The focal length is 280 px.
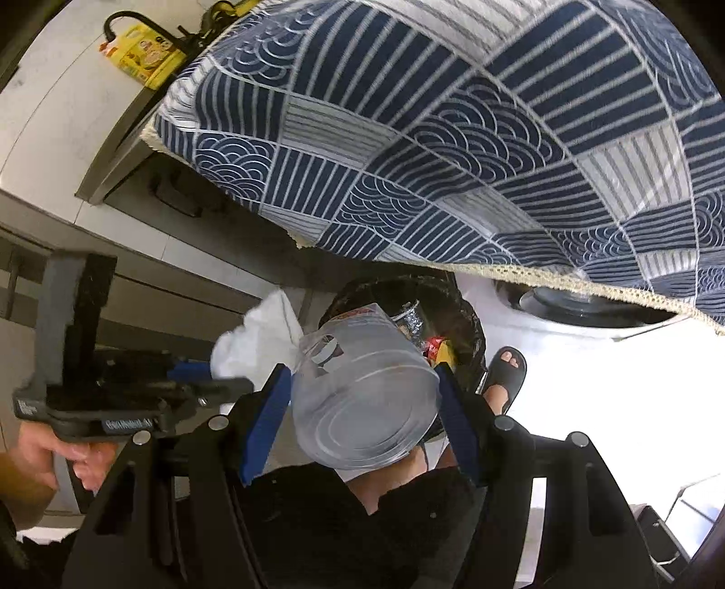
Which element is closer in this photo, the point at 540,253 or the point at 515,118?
the point at 515,118

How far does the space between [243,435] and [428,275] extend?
0.339 meters

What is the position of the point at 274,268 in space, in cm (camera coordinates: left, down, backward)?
(34.0, -12.8, -108.2)

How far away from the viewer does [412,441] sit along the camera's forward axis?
0.106 meters

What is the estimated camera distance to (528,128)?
0.105 m

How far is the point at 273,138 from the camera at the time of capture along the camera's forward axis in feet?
0.624

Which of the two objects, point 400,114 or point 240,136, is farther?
point 240,136

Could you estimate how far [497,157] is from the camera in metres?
0.140

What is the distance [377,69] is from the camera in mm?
102

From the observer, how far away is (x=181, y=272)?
28.57 inches

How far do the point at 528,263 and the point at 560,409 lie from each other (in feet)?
2.161

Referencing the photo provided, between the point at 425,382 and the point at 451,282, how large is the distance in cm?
30.5

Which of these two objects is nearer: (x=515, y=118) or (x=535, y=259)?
(x=515, y=118)

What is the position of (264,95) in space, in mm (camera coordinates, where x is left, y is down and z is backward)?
(59, -127, -131)

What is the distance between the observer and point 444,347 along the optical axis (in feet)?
1.362

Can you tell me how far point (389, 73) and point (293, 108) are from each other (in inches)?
2.77

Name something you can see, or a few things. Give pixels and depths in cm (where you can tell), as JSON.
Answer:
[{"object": "blue-and-white patterned tablecloth", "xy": [453, 136], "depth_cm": 13.7}, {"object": "dark sandal", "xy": [508, 367]}, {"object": "yellow package", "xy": [145, 59]}, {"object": "clear plastic cup", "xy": [363, 385]}]

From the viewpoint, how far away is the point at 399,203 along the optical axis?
254 mm
